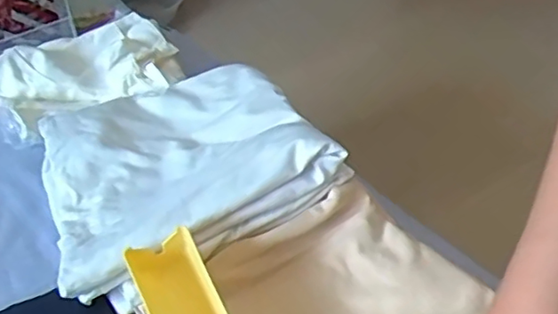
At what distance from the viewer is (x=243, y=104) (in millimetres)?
646

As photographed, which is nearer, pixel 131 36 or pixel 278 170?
pixel 278 170

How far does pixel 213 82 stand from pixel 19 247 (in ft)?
0.866

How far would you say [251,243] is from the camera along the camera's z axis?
529mm

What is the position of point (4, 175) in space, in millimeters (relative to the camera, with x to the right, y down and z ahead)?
(-294, 20, 646)

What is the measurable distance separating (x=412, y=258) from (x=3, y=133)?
18.06 inches

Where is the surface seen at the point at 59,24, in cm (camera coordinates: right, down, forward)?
(-51.1, -30.7, 141.9)

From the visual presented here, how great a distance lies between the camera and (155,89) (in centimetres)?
72.1

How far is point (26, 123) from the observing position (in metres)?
0.659

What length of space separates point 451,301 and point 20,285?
37.7cm

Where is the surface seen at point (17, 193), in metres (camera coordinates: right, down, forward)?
(-0.274, 0.038, 0.631)

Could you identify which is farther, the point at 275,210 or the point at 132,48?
the point at 132,48

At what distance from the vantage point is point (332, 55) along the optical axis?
1.941m

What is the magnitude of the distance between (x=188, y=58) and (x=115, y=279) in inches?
49.35

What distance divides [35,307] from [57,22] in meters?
1.052

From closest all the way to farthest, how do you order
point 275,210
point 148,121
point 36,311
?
point 36,311
point 275,210
point 148,121

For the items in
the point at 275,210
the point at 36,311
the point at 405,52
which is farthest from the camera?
the point at 405,52

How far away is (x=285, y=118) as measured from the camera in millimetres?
619

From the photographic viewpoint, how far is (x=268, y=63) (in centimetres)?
183.0

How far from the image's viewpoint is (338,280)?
0.529 meters

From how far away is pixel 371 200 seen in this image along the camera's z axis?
58.7 centimetres

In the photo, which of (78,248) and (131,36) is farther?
(131,36)

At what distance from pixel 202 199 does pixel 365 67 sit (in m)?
1.500
